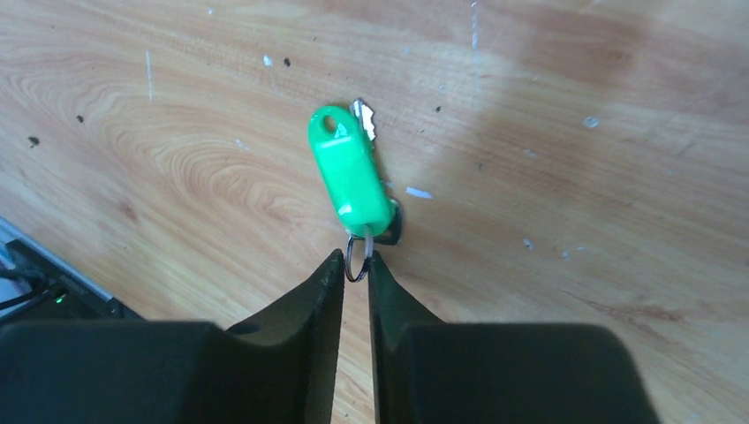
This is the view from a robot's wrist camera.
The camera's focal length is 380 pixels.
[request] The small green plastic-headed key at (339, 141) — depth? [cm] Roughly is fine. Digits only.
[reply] 13
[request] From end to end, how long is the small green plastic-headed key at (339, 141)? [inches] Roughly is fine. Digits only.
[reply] 2
